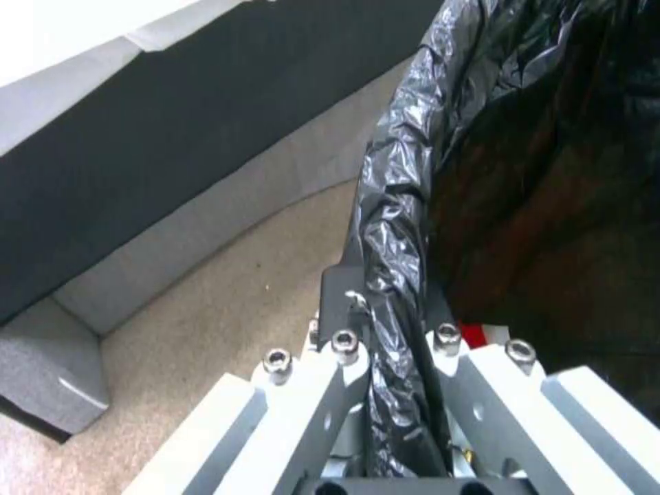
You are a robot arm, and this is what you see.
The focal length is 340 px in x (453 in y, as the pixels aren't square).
(1) How far into the scene is pixel 124,315, counting from the camera?
Solution: ~19.2 inches
(2) I'd like the distance from the camera to pixel 502,152.
Solution: ~7.0 inches
(3) Which has the larger distance to the camera, pixel 613,81 or pixel 231,36?
Solution: Pixel 231,36
(4) What distance separates pixel 379,311 from the camera?
Solution: ~4.1 inches
(5) Could you check if pixel 384,441 is closer to the camera than 1 inch? (Y/N)
Solution: N
